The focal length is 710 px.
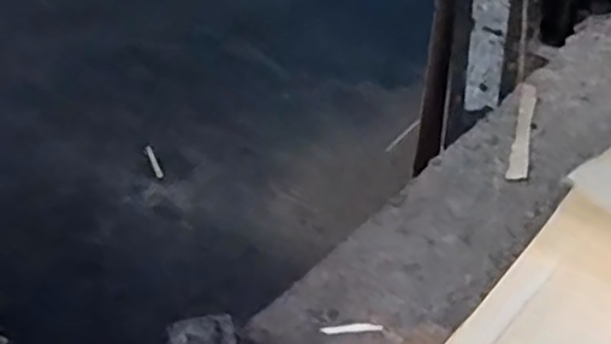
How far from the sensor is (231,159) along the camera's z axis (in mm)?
2325

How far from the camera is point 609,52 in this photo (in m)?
1.16

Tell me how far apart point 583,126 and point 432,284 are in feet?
1.26

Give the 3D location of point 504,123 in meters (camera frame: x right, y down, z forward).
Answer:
(0.296, -0.072, 1.034)

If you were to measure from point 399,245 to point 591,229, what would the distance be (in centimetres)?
22.6

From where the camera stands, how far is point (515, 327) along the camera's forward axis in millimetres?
663

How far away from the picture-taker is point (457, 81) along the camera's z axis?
1391 mm

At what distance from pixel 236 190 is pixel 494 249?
1463mm

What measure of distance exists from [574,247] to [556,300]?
0.249 feet

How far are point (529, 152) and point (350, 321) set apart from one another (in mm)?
386

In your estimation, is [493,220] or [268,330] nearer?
[268,330]

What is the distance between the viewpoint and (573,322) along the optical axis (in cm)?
65.9

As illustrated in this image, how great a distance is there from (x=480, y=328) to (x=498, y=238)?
207mm

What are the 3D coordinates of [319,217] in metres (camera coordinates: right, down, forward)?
(0.045, 0.134, 2.064)

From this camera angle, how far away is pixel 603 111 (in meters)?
1.03

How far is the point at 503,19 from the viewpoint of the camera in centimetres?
125.7

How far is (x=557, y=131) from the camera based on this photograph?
100.9 cm

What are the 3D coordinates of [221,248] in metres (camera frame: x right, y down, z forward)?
(-0.241, 0.227, 2.097)

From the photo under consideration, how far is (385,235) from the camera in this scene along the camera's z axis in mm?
870
